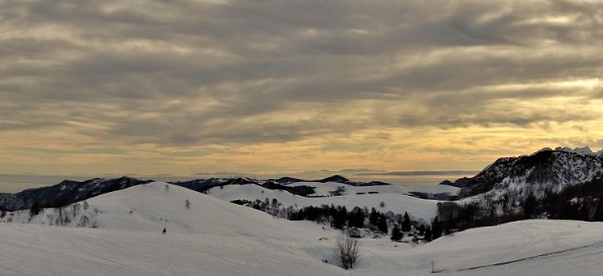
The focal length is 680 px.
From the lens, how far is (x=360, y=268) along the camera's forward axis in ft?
183

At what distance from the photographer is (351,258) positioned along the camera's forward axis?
57.3 meters

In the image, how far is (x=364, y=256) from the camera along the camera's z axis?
64.2 metres

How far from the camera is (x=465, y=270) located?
148ft
